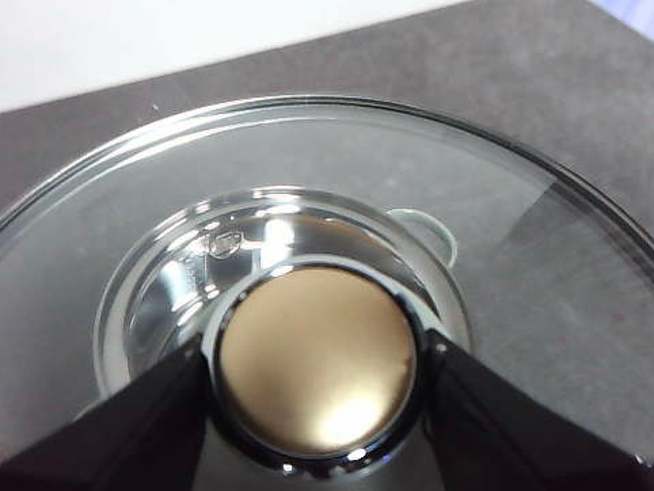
- Tell me if the point at column 278, row 110 is farther away than the point at column 437, row 158. Reply YES or NO.
- NO
- Tell me if the point at column 11, row 37 is farther away than the point at column 238, row 76. Reply YES or NO.
- NO
- Tell me if the point at column 291, row 322 is farther away than the point at column 45, row 162. Reply YES or NO.
- NO
- What's the camera depth reading for the point at column 68, row 59, in cm? Use a full sentence.
- In camera coordinates, the point at column 68, row 59 has a depth of 66.1 cm.
- For the log: distance between the point at column 45, row 162 and the point at column 278, row 110, in cm? Use a full sentence.
- A string stretched from the point at column 45, row 162 to the point at column 278, row 110 would measure 47.0 cm.
